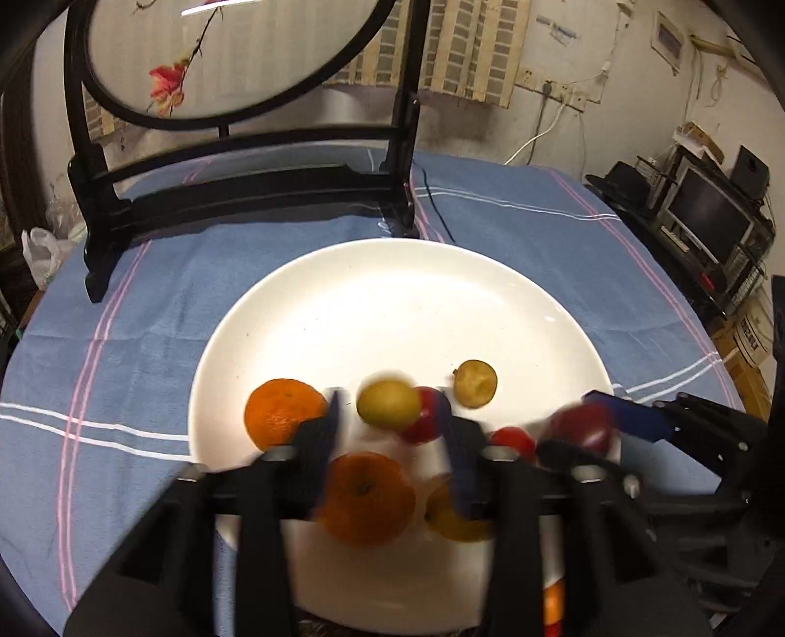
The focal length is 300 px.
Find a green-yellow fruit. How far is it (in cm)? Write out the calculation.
Position in the image: (475, 381)
Edges: (475, 359), (475, 408)
Apparent span = 408 − 359 = 49 px
Physical span ≈ 2.9 cm
Distance from the camera = focal length × physical span ÷ apparent span = 300 × 2.9 ÷ 49 = 17.8 cm
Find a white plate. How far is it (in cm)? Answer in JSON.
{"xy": [347, 312], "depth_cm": 21.3}
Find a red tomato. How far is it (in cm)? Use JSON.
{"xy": [584, 425], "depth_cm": 10.9}
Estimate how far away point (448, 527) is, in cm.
10.8
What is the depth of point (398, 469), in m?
0.119
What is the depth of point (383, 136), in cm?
24.7
